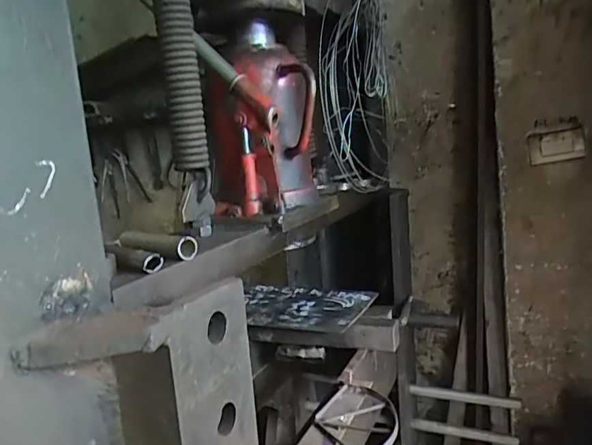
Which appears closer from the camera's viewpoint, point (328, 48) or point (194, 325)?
point (194, 325)

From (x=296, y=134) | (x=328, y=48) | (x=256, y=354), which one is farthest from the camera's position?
(x=256, y=354)

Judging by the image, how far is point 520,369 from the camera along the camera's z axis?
1297 millimetres

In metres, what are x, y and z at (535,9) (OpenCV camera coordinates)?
(0.773, -0.685, 1.582)

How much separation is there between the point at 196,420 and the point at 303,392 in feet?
3.167

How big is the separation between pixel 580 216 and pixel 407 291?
496mm

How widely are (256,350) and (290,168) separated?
18.21 inches

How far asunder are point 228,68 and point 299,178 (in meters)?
0.199

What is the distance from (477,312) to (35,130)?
1.387m

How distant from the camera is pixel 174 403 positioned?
0.413 metres

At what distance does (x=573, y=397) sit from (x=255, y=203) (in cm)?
106.2

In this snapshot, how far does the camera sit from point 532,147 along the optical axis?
123.2 cm

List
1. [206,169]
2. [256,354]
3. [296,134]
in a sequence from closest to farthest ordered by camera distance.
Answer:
1. [206,169]
2. [296,134]
3. [256,354]

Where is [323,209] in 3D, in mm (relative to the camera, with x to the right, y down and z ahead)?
(48, -23, 852)

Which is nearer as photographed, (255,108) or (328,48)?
(255,108)

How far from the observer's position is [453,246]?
1.462m

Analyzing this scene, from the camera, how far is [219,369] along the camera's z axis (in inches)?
18.37

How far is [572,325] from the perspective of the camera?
126.4cm

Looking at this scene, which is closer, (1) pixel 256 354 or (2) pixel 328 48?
(2) pixel 328 48

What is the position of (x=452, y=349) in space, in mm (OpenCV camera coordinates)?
(485, 394, 1522)

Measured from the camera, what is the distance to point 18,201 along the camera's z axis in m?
0.366

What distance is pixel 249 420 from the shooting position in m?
0.516

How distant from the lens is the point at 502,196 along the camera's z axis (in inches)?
48.36
